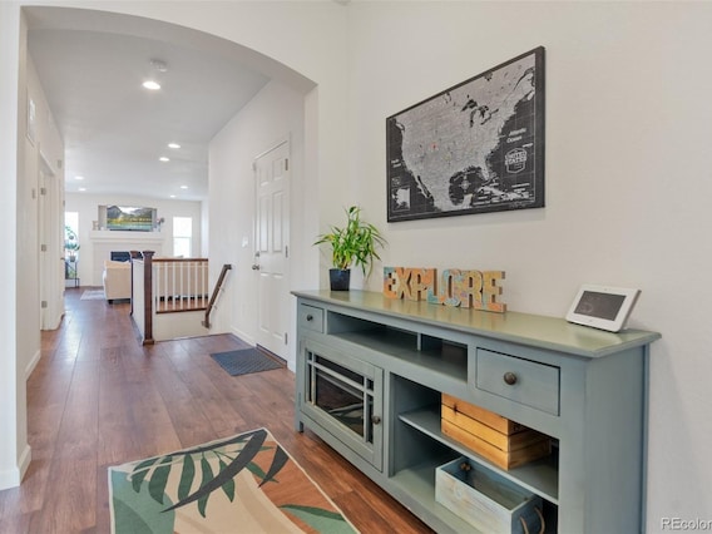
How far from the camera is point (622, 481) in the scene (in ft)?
3.99

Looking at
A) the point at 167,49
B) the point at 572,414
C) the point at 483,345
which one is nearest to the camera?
the point at 572,414

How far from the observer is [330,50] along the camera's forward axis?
2739mm

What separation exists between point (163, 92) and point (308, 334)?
342 cm

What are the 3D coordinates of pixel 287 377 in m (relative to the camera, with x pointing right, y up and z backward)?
(-0.57, -0.92, -3.25)

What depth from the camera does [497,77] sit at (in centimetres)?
176

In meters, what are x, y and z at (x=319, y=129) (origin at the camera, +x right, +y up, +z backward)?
(-0.26, 0.94, -2.70)

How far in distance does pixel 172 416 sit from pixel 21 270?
3.94 ft

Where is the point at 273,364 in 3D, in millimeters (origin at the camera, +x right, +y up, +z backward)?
(-766, -900, -3618)

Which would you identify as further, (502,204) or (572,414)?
(502,204)

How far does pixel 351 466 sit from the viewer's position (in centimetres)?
192

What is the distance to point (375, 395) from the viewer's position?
1693 mm

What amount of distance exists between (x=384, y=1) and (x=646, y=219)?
202 cm

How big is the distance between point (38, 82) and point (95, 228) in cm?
850

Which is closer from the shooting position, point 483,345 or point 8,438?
point 483,345

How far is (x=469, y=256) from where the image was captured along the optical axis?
1924mm

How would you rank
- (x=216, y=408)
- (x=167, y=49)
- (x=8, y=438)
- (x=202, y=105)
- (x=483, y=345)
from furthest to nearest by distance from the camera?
(x=202, y=105) > (x=167, y=49) > (x=216, y=408) > (x=8, y=438) > (x=483, y=345)

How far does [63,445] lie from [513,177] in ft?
8.65

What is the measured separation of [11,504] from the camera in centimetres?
158

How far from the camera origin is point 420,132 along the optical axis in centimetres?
217

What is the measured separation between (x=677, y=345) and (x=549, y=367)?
475 mm

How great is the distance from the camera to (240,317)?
4728 millimetres

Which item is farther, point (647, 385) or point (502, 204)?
point (502, 204)
